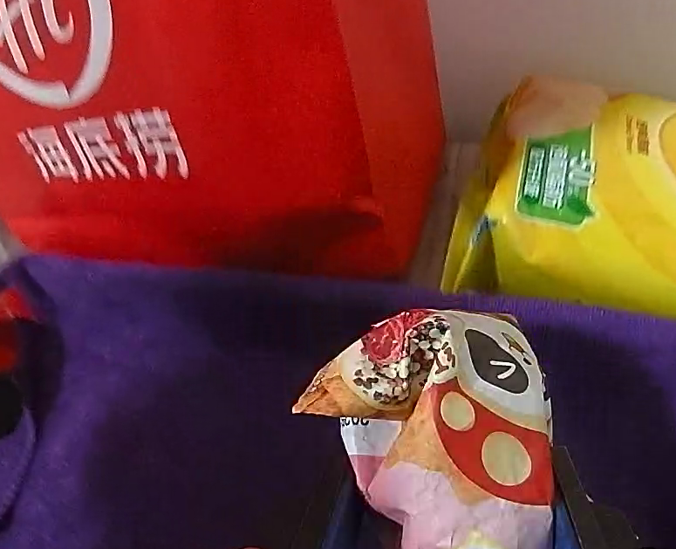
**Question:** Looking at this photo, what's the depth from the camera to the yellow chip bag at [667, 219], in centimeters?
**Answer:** 16.6 cm

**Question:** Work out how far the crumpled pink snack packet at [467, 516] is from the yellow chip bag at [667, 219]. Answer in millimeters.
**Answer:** 143 mm

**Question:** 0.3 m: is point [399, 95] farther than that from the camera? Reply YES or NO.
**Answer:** NO

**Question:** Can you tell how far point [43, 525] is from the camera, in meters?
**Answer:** 0.189 m

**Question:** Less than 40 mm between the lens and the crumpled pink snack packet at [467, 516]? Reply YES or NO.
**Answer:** NO

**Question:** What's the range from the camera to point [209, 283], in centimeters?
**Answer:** 20.8 cm

